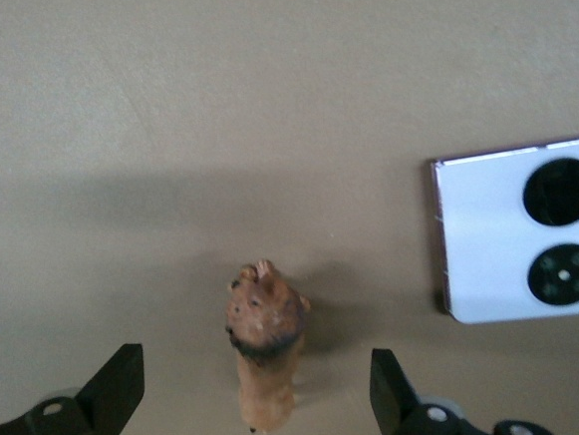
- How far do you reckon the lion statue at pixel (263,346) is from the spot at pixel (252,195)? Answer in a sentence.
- A straight line from the lion statue at pixel (263,346) to the spot at pixel (252,195) would be 3.5 inches long.
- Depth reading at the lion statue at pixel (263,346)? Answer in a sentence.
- From the look of it, the lion statue at pixel (263,346) is 5.8 inches from the camera.
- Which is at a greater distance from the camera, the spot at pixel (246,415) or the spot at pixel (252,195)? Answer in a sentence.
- Of the spot at pixel (246,415) and the spot at pixel (252,195), the more remote from the camera is the spot at pixel (252,195).
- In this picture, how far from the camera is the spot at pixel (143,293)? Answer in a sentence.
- The range from the camera to the spot at pixel (143,293) is 9.1 inches.
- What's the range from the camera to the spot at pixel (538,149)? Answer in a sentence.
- The spot at pixel (538,149) lies at roughly 7.0 inches from the camera.
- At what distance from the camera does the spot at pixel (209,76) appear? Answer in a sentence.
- The spot at pixel (209,76) has a depth from the camera of 7.8 inches.
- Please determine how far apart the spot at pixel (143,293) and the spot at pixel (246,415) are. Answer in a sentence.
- The straight-line distance between the spot at pixel (143,293) and the spot at pixel (246,415) is 3.8 inches.
